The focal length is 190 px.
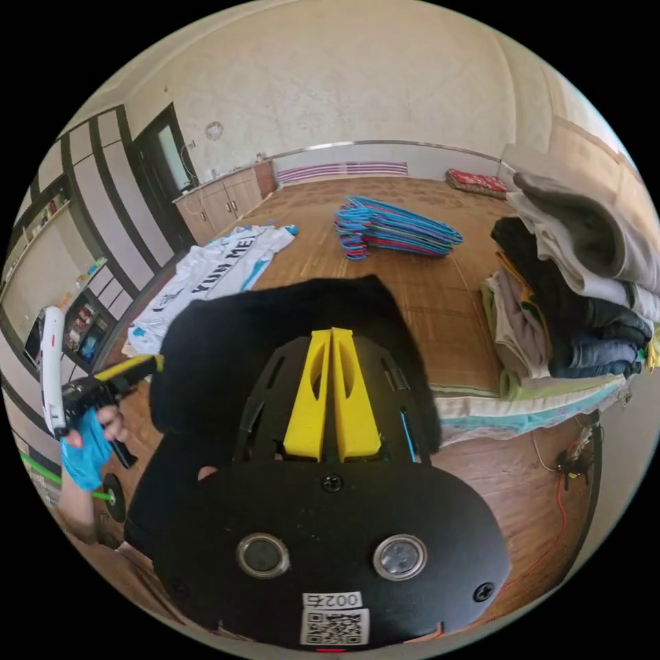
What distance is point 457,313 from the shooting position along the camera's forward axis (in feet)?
1.269

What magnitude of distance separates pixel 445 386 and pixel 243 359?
0.360 m

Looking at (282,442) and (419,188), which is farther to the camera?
(419,188)

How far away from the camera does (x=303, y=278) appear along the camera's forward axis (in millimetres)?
522

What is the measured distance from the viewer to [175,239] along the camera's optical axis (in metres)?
2.243

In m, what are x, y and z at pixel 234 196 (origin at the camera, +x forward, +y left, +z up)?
(1.413, 0.927, 1.297)

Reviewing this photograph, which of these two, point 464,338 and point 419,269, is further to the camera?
point 419,269

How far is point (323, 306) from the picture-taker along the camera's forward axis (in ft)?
1.274

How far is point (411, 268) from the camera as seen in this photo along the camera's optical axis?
0.501m

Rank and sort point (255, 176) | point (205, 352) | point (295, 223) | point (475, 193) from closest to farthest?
point (205, 352) → point (295, 223) → point (475, 193) → point (255, 176)

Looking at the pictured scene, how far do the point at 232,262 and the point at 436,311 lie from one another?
712mm

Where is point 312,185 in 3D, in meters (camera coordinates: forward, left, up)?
(1.425, 0.176, 1.326)

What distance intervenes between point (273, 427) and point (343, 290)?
0.377m

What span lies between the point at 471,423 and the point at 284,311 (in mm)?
422

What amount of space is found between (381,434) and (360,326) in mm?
283

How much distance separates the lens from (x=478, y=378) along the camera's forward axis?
0.291 meters

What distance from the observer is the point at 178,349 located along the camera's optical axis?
0.354 meters

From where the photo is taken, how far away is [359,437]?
6.2 cm

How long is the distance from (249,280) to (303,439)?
1.948 feet

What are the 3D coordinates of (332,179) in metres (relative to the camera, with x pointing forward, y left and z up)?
(1.491, -0.003, 1.457)

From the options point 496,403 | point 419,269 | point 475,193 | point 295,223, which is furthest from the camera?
point 475,193

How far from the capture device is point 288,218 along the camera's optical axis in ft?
2.954

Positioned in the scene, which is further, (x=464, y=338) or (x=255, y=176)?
(x=255, y=176)
